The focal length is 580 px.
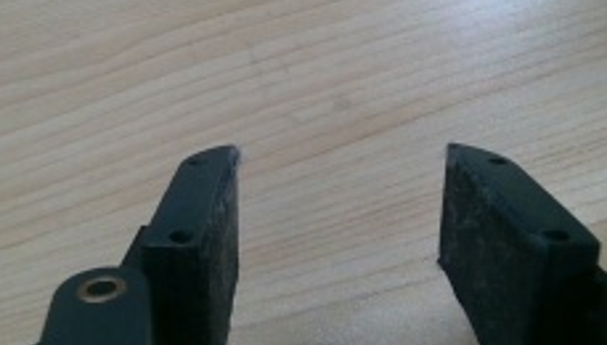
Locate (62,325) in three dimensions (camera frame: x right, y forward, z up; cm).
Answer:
(-2.6, 6.2, -1.7)

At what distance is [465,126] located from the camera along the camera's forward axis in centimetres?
16.9

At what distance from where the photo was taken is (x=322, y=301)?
14.0cm

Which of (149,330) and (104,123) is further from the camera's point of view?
(104,123)

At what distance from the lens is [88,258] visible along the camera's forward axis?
15.3 cm

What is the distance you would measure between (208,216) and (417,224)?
8.2 cm

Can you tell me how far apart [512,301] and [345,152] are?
9.0 centimetres

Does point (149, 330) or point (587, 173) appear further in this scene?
point (587, 173)

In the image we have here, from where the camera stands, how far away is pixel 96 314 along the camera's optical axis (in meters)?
0.064

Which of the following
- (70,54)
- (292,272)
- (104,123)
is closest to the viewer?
(292,272)

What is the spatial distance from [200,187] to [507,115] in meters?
0.113

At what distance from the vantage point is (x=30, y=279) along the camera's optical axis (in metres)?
0.150

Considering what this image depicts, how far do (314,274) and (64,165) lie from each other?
0.282 feet

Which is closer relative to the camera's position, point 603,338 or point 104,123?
point 603,338

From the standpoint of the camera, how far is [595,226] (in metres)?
0.145

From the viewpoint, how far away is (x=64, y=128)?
0.601 feet

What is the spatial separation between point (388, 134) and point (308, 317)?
0.061 meters

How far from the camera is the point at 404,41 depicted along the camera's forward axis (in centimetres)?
19.4

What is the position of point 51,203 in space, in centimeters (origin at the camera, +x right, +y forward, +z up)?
(-7.4, 16.5, -0.9)

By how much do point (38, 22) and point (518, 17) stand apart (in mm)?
179

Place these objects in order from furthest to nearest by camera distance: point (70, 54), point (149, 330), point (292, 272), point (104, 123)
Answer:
point (70, 54) > point (104, 123) > point (292, 272) > point (149, 330)

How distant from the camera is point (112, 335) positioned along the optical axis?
60mm

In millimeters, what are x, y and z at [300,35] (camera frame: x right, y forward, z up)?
(-1, 200, 48)
